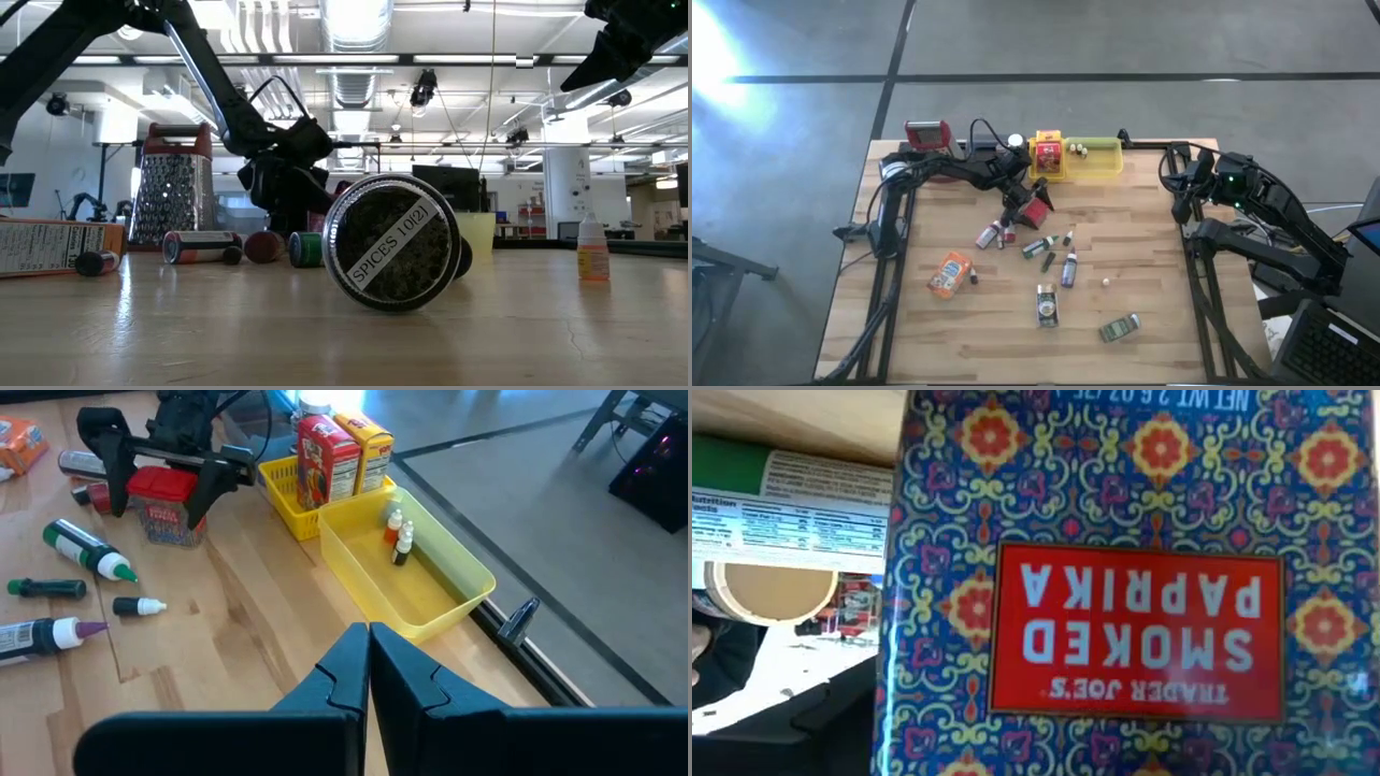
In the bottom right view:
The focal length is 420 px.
### Need depth of the red-lidded smoked paprika tin at pixel x=1150, y=571 from the camera.
Roughly 5.6 centimeters from the viewpoint.

### gripper cam: up or down to line up with the red-lidded smoked paprika tin at pixel x=1150, y=571?
Go up.

### In order to align with the green-capped jar at pixel x=764, y=506, should the arm translate left or right?
Should be left.

### How far is the green-capped jar at pixel x=764, y=506 beyond where the jaws currently end, along the gripper axis?
1.2 centimeters forward.

### Quick one: in the hand's frame, is the green-capped jar at pixel x=764, y=506 up or down from the tool line, and how far?
Go 3.5 centimeters up.

